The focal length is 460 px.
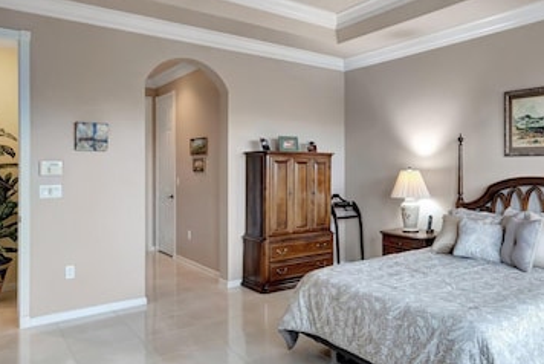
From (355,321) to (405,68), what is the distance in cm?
336

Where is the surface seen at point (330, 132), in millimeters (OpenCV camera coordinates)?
(802, -654, 5975)

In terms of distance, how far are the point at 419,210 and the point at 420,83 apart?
4.68ft

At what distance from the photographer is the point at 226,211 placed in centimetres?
541

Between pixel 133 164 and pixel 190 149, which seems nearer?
pixel 133 164

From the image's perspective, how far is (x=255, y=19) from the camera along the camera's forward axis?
449 centimetres

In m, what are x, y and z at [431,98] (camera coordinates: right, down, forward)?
(1.76, -0.91, 4.76)

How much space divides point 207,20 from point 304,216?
7.63 ft

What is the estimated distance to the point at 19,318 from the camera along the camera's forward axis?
14.6 feet

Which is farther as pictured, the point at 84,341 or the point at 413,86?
the point at 413,86

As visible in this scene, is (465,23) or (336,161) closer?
(465,23)

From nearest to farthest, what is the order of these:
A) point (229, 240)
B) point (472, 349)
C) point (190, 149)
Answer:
point (472, 349)
point (229, 240)
point (190, 149)

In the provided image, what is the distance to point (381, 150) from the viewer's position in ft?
18.0

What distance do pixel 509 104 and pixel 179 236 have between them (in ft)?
16.1

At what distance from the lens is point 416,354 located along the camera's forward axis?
2325 millimetres

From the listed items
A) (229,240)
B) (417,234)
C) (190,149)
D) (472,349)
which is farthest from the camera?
(190,149)

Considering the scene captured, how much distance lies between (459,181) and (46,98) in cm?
388

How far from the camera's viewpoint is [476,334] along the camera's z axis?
2065 mm

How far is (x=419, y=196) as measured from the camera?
4.59 meters

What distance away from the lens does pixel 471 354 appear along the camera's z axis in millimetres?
2048

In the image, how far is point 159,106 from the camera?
7.70 meters

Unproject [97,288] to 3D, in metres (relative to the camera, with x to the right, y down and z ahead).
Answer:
(-1.59, 1.00, 4.69)

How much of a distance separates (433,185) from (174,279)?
332 cm
